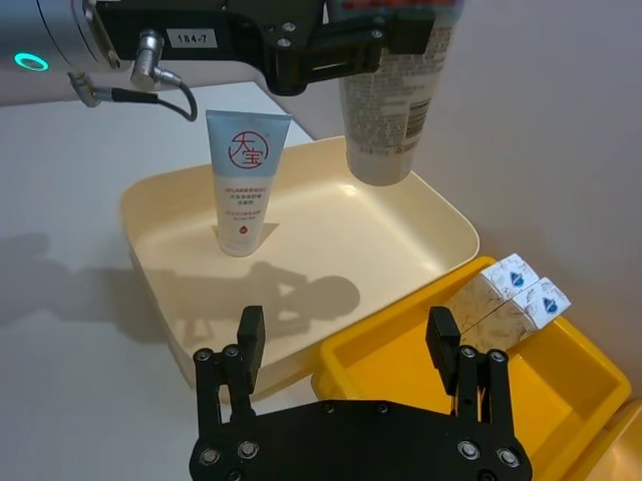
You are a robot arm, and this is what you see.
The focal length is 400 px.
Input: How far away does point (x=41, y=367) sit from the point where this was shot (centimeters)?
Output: 34.3
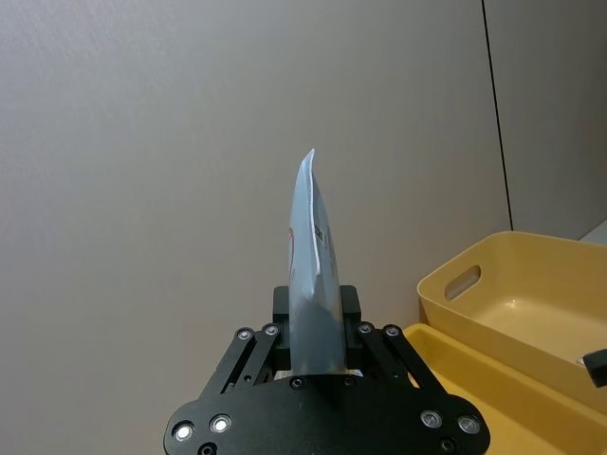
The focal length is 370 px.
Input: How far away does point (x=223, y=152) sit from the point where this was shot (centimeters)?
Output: 35.7
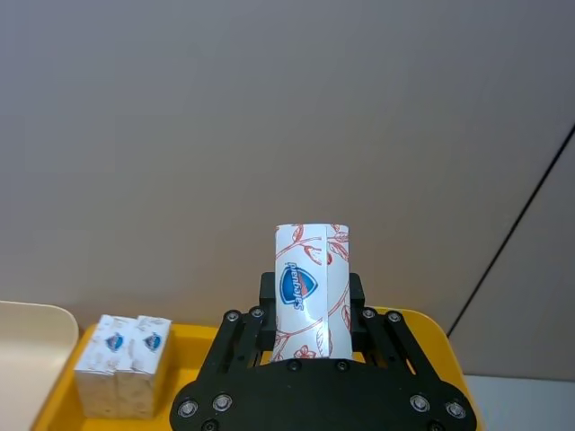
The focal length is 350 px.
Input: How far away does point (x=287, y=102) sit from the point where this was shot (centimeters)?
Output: 25.1
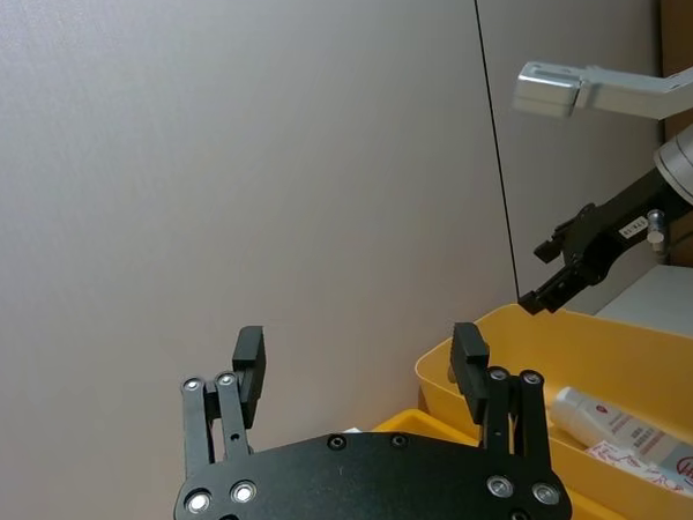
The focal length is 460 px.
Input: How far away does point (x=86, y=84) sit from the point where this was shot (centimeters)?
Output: 31.8
